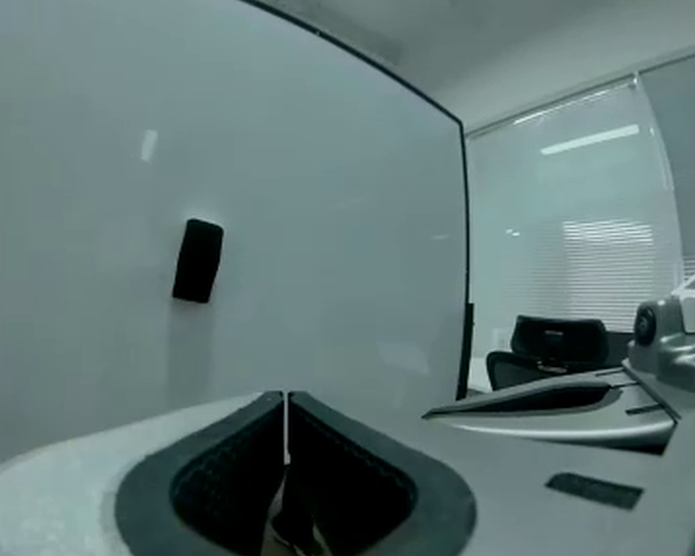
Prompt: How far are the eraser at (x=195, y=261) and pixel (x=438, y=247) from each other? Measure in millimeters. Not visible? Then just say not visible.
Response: 563 mm or so.

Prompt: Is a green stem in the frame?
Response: No

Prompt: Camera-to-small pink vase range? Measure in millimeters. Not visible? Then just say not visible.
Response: not visible

